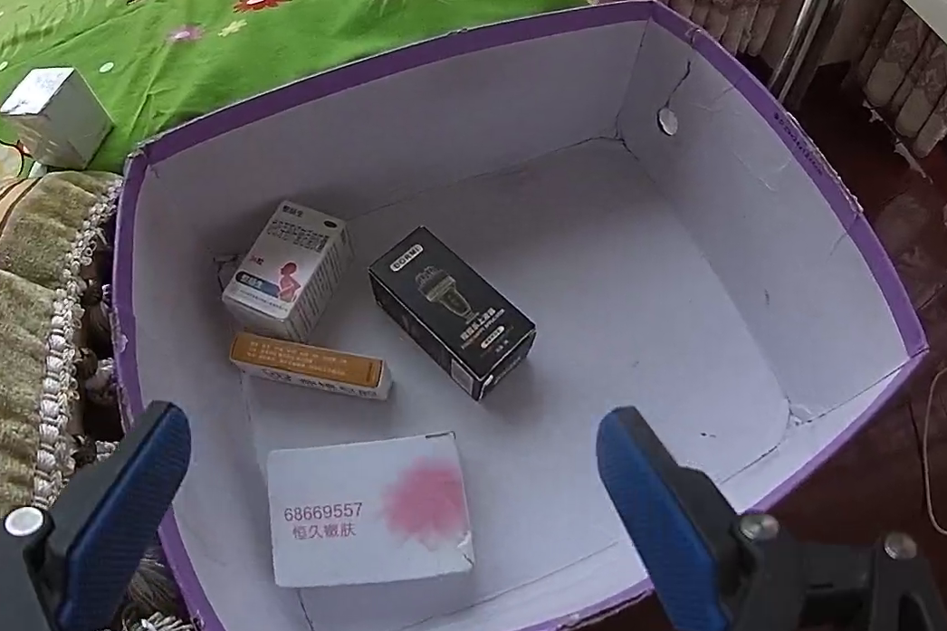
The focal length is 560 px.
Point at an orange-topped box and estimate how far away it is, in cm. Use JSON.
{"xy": [310, 366], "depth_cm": 27.3}
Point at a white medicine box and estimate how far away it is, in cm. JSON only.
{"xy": [288, 271], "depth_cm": 28.4}
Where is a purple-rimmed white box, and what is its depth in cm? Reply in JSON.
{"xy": [830, 195], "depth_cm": 20.1}
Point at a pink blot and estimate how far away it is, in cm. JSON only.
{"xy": [429, 503], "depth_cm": 22.4}
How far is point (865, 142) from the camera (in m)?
1.044
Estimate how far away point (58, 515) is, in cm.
6.9
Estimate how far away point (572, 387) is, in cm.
27.8
